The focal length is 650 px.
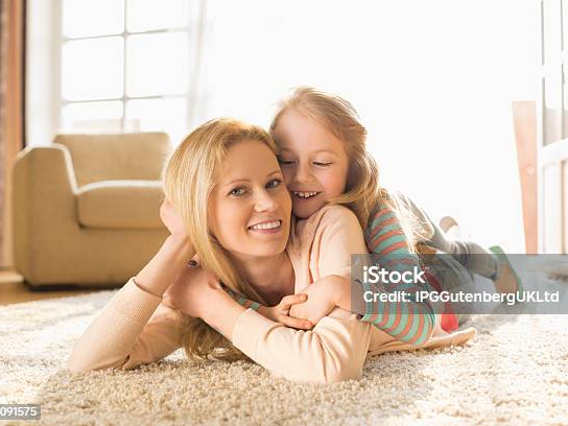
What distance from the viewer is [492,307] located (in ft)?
6.74

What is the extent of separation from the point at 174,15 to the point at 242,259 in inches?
140

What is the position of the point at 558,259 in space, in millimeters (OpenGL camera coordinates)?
(1296, -220, -3060)

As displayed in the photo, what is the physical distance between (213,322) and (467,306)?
2.96 feet

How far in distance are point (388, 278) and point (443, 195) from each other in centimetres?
247

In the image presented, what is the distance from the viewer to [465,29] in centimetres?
357

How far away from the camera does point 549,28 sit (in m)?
3.25

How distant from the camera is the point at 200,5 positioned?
419 centimetres

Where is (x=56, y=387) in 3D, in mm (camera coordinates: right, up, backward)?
(-369, -285, -1065)

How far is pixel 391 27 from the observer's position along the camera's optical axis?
370cm

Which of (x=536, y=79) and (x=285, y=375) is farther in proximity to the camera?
(x=536, y=79)

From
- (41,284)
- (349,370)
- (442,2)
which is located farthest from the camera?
(442,2)

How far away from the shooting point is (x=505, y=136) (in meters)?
3.54

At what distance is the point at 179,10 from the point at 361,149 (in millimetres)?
3374

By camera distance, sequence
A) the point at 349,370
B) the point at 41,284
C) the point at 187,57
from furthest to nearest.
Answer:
the point at 187,57, the point at 41,284, the point at 349,370

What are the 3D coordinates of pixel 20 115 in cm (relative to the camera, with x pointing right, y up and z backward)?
(-181, 67, -450)

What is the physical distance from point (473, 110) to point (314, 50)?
99 centimetres

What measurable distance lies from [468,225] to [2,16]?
3.34 metres

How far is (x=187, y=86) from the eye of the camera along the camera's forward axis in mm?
4299

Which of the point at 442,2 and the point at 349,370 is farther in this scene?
the point at 442,2

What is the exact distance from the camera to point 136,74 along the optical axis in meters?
4.58

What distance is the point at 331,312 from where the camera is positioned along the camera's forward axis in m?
1.09

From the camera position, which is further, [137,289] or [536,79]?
[536,79]
